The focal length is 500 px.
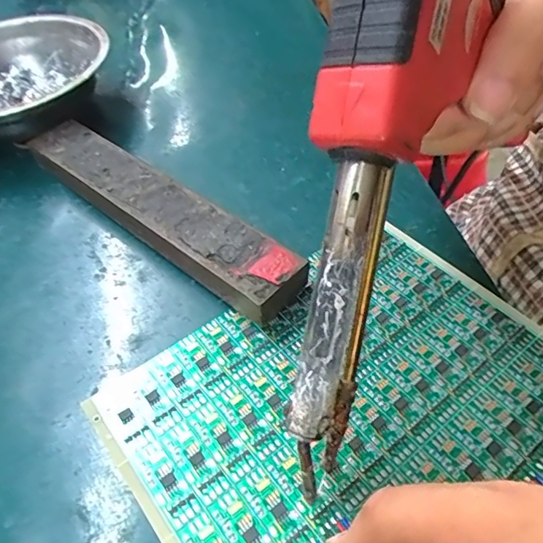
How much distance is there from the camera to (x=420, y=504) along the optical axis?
125mm

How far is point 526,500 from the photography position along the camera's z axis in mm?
109

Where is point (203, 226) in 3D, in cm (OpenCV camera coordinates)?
(-3.2, -2.1, 23.5)

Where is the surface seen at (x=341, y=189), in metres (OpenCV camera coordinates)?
(0.021, -0.024, 0.148)

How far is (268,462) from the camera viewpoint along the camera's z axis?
0.594 ft

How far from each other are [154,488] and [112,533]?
19 mm

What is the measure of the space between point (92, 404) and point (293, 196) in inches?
5.82

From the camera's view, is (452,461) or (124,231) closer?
(452,461)

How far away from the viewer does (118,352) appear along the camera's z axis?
0.22 m

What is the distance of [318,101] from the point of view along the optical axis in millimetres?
145

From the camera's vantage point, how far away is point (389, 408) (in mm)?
191

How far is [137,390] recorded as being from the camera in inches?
7.96

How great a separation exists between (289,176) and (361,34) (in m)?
0.15

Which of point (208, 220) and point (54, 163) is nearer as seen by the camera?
point (208, 220)

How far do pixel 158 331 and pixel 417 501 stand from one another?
13.4 centimetres

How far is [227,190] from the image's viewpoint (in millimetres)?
282

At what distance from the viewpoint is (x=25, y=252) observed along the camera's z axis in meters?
0.26

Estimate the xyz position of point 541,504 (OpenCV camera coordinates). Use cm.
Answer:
(5.7, 4.9, 10.5)

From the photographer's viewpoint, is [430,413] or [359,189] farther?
[430,413]

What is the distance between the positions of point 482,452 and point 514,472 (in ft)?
0.04

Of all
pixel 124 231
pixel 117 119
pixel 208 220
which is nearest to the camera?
pixel 208 220

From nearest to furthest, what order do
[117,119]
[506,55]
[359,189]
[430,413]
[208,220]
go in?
[359,189], [506,55], [430,413], [208,220], [117,119]

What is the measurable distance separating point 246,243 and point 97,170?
101 millimetres
